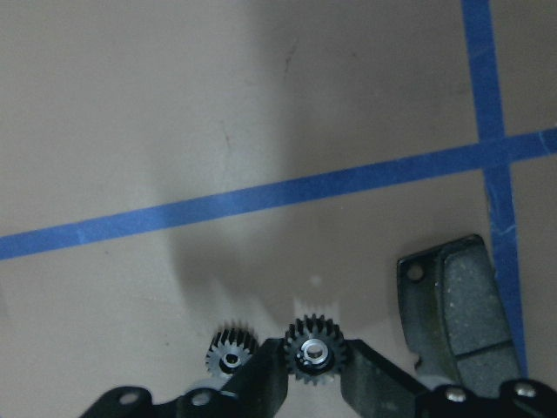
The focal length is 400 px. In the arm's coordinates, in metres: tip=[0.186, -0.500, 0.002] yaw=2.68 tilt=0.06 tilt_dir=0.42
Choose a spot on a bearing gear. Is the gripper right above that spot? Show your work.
Bearing gear: pixel (316, 348)
Where the gripper would land: (312, 355)
Offset right in the picture ≈ 0.002 m
Offset up in the picture ≈ 0.012 m
Picture right, in the arm's axes = (cos(yaw), sin(yaw)) = (cos(2.68), sin(2.68)) = (-0.895, 0.445)
Picture up, in the arm's axes = (-sin(yaw), cos(yaw)) = (-0.445, -0.895)
Move = offset right * picture right + offset up * picture up = 0.002 * (-0.895, 0.445) + 0.012 * (-0.445, -0.895) = (-0.007, -0.010) m
Target = tip + move = (0.186, -0.500) + (-0.007, -0.010) = (0.179, -0.510) m
Distance to move = sqrt((-0.007)^2 + (-0.010)^2) = 0.012 m
Lined up (within 0.02 m)? 0.012 < 0.02, so yes
